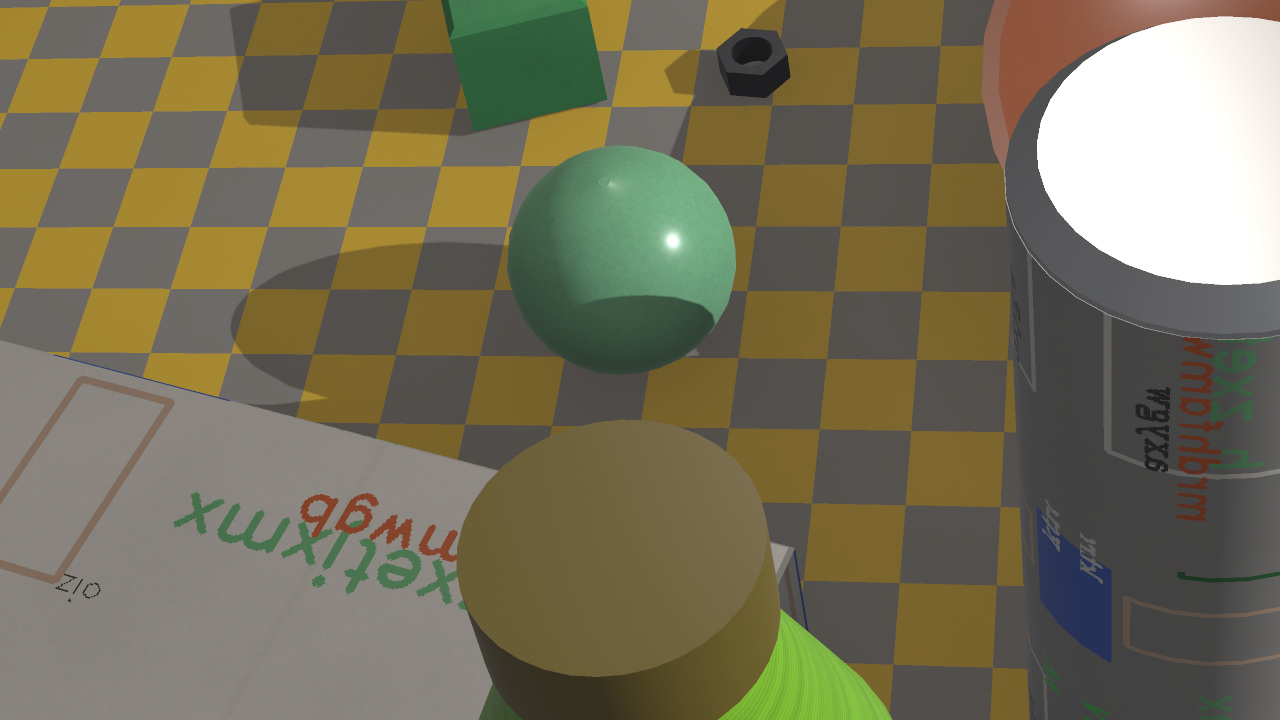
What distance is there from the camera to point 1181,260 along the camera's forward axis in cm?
29.9

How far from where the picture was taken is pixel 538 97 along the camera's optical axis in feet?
1.694

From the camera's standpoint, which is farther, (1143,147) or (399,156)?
(399,156)

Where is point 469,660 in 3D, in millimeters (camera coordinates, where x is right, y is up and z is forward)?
(-27, -48, 406)

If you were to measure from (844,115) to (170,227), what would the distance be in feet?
0.451

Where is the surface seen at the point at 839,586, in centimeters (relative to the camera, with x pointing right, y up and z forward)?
(3.4, -3.9, 43.8)

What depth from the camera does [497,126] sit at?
522 millimetres

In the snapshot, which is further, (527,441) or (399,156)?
(399,156)

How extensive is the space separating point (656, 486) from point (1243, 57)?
0.371ft

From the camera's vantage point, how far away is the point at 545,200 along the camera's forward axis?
0.453 m

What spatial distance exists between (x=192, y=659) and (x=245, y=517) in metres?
0.028

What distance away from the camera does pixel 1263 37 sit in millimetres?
320

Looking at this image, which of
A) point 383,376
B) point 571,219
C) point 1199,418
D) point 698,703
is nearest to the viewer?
point 698,703

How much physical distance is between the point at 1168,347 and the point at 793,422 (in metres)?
0.166

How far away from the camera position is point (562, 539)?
0.805 feet

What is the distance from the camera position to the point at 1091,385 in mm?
314

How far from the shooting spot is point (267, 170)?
20.60 inches

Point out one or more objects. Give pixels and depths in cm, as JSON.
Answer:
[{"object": "ball", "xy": [621, 260], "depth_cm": 44.4}]
